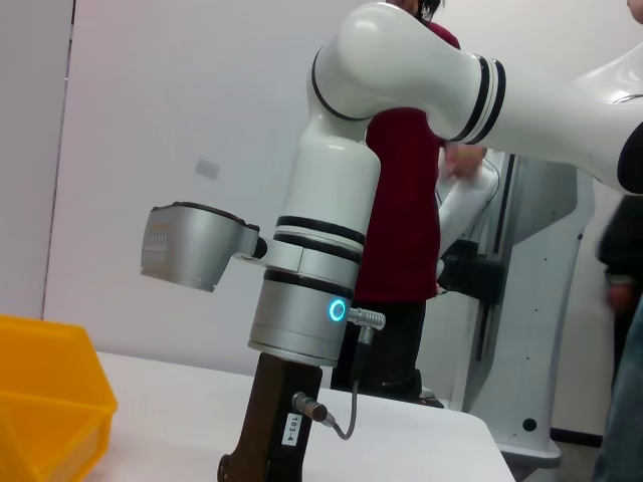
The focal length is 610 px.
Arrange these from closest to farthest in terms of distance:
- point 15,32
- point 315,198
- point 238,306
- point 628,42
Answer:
1. point 315,198
2. point 15,32
3. point 238,306
4. point 628,42

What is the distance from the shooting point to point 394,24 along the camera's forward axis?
40.8cm

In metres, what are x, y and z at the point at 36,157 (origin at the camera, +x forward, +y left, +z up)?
(0.789, 0.355, 0.111)

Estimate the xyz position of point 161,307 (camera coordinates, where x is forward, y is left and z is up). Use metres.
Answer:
(0.835, 0.209, -0.087)

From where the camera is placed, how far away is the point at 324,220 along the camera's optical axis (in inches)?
17.04

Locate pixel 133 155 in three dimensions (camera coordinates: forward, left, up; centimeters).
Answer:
(81.9, 24.2, 11.8)

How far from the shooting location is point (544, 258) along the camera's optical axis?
1.966 metres

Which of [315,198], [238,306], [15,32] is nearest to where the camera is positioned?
[315,198]

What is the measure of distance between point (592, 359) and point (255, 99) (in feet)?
8.450

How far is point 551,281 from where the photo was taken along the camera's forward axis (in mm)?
1970

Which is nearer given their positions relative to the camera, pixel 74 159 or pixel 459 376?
pixel 74 159

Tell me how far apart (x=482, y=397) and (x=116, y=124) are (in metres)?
1.593

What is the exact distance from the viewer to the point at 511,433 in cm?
202.6

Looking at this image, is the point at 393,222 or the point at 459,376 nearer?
the point at 393,222

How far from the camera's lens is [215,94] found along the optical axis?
0.810 metres

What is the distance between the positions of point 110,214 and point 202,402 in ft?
0.974

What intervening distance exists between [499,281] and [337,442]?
4.784 ft

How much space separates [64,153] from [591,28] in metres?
2.463

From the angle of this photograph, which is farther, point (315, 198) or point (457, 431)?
point (457, 431)

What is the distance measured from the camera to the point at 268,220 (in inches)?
32.35

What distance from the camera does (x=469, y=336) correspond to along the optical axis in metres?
2.081

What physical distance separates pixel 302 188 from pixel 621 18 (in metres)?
2.680

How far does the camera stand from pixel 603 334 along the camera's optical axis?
2.858m
